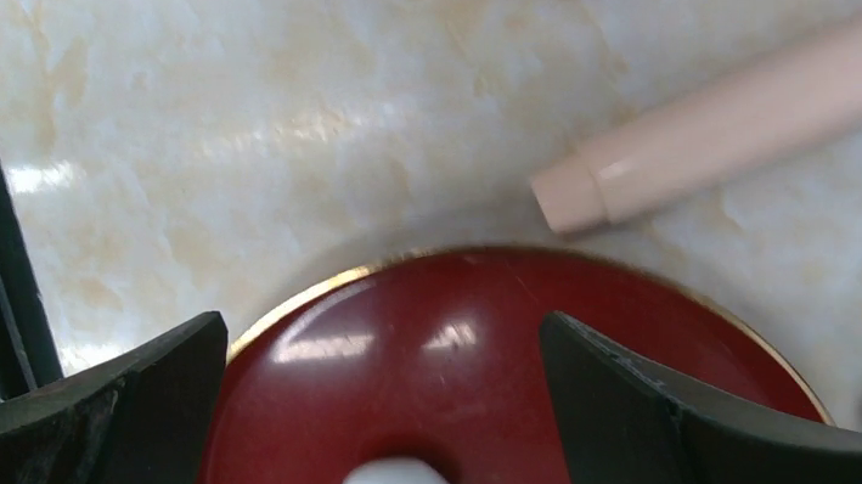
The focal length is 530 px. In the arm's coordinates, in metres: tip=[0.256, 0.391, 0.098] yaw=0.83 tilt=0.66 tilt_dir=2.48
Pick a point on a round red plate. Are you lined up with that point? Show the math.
Round red plate: pixel (394, 371)
Spot straight below the gripper: (397, 261)
Offset right in the picture ≈ -0.002 m
Offset up in the picture ≈ -0.052 m
Picture right, in the arm's axes = (cos(yaw), sin(yaw)) = (cos(0.83), sin(0.83)) = (0.675, 0.738)
Picture up, in the arm's axes = (-sin(yaw), cos(yaw)) = (-0.738, 0.675)
Move = offset right × picture right + offset up × picture up = -0.002 × (0.675, 0.738) + (-0.052) × (-0.738, 0.675) = (0.037, -0.037) m
New position = tip + move = (0.256, 0.391) + (0.037, -0.037) = (0.293, 0.354) m
Distance to move = √(0.037² + (-0.037)²) = 0.052 m
Lined up (within 0.02 m)? 0.052 ≥ 0.02, so no
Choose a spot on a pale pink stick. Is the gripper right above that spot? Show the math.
Pale pink stick: pixel (784, 103)
Spot straight below the gripper: (397, 261)
Offset right in the picture ≈ 0.128 m
Offset up in the picture ≈ 0.063 m
Picture right, in the arm's axes = (cos(yaw), sin(yaw)) = (cos(0.83), sin(0.83)) = (0.675, 0.738)
Picture up, in the arm's axes = (-sin(yaw), cos(yaw)) = (-0.738, 0.675)
Move = offset right × picture right + offset up × picture up = 0.128 × (0.675, 0.738) + 0.063 × (-0.738, 0.675) = (0.040, 0.137) m
New position = tip + move = (0.256, 0.391) + (0.040, 0.137) = (0.296, 0.528) m
Distance to move = √(0.040² + 0.137²) = 0.143 m
Lined up (within 0.02 m)? 0.143 ≥ 0.02, so no
